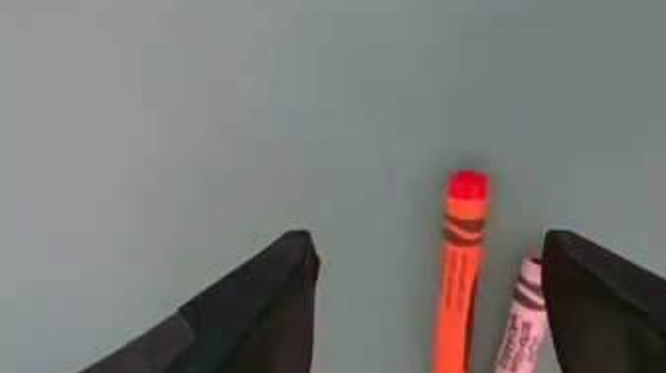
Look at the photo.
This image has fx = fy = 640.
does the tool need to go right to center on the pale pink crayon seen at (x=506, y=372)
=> Yes.
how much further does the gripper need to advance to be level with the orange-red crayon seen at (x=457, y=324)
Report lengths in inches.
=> About 1.1 inches.
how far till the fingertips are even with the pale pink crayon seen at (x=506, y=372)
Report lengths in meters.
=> About 0.029 meters.
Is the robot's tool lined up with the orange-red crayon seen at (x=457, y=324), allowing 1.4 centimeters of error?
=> No.
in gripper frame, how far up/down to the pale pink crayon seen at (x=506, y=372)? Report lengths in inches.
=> Down by 1.8 inches.
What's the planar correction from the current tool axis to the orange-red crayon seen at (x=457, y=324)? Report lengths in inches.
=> Right by 0.4 inches, down by 1.3 inches.
